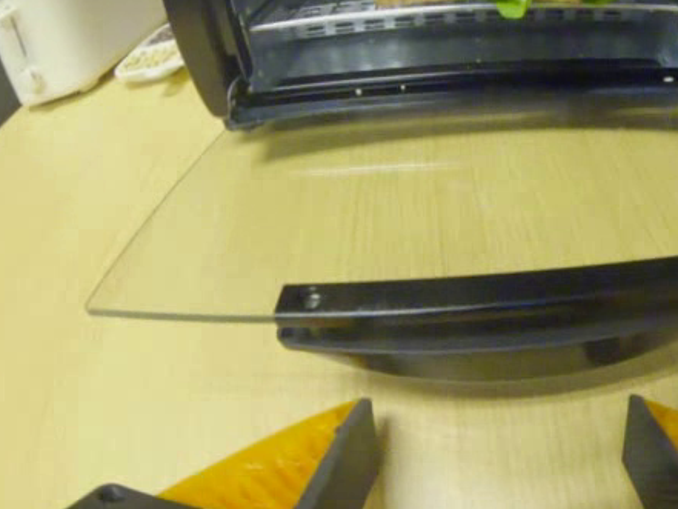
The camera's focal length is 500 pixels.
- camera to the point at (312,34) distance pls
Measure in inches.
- About 9.5 in
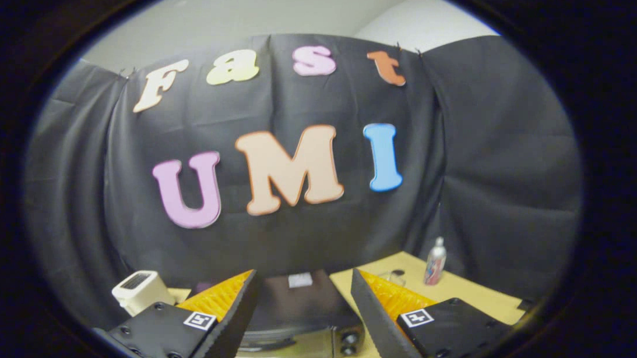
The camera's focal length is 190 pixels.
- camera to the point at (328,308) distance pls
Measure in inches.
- About 9.6 in
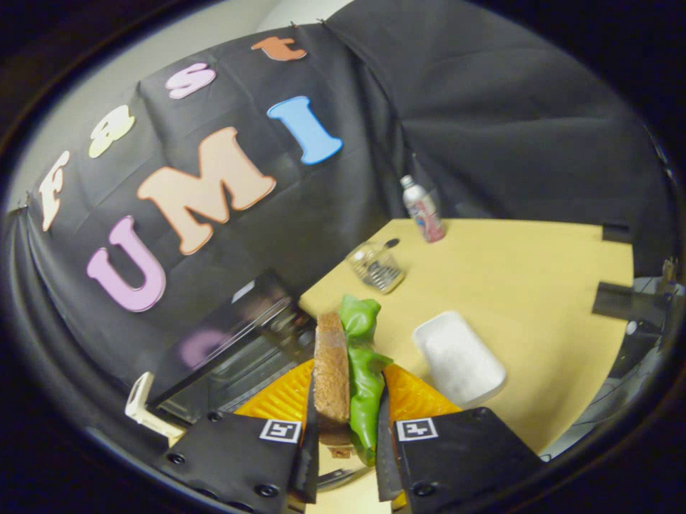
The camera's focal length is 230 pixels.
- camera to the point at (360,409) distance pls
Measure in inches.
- About 3.1 in
